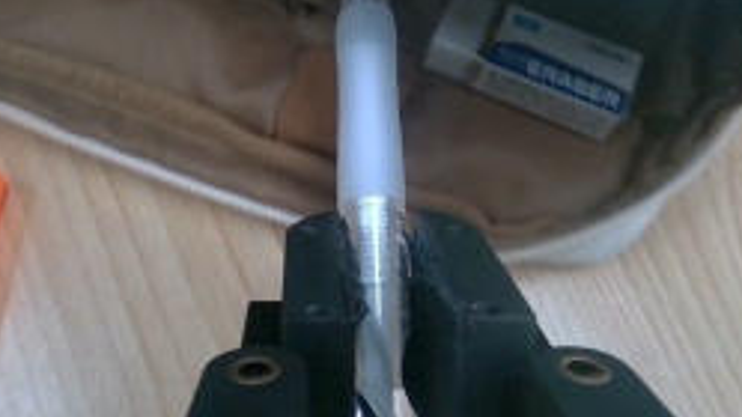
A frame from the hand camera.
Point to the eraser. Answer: (540, 64)
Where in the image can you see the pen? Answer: (368, 93)
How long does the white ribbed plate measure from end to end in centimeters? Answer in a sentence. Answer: I can't find the white ribbed plate in this picture.
